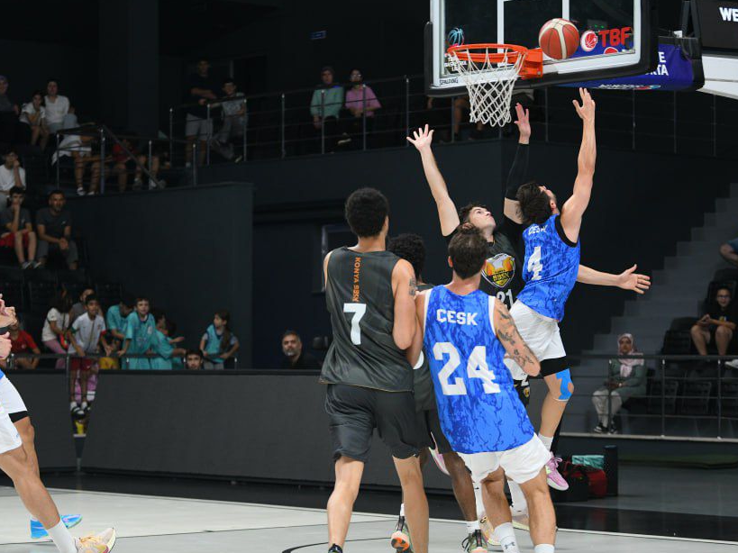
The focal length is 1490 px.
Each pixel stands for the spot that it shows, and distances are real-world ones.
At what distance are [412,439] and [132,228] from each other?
1677 centimetres

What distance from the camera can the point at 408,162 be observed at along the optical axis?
22003 mm

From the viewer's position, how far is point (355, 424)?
24.3ft

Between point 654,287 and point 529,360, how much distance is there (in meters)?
15.4

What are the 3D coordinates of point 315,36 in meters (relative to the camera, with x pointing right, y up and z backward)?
(-1.01, 4.55, -28.19)

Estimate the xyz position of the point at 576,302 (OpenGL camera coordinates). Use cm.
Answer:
(298, -37, -2155)

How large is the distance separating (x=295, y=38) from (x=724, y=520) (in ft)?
60.7

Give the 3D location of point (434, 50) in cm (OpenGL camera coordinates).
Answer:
(53, 181, -1196)

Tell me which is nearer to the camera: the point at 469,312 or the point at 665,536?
the point at 469,312

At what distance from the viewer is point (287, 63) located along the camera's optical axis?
2861 centimetres

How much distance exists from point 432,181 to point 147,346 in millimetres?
12866

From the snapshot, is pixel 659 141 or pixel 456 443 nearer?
pixel 456 443

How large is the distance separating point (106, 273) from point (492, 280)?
14903 mm

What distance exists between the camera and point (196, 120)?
85.9 feet

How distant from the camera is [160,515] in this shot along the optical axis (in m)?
12.1

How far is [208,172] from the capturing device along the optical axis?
985 inches

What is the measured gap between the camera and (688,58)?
10.7 meters

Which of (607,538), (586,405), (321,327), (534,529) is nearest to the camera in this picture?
(534,529)

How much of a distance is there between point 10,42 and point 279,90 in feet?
19.0

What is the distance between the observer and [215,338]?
2083 centimetres

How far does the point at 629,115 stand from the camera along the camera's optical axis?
69.9 ft

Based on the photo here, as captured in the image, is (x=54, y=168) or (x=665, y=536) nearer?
(x=665, y=536)

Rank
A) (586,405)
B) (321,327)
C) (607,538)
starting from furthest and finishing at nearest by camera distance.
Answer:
(321,327) > (586,405) > (607,538)
